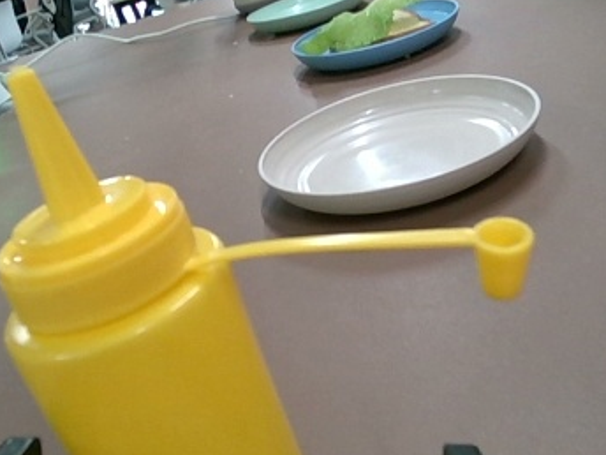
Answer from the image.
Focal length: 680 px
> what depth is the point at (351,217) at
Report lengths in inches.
17.3 in, roughly.
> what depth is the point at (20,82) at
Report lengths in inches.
4.8 in, roughly.
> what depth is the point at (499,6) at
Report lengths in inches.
32.6 in, roughly.
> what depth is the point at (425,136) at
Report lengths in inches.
19.9 in, roughly.
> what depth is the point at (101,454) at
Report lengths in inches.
5.1 in, roughly.
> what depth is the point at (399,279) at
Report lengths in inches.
14.3 in, roughly.
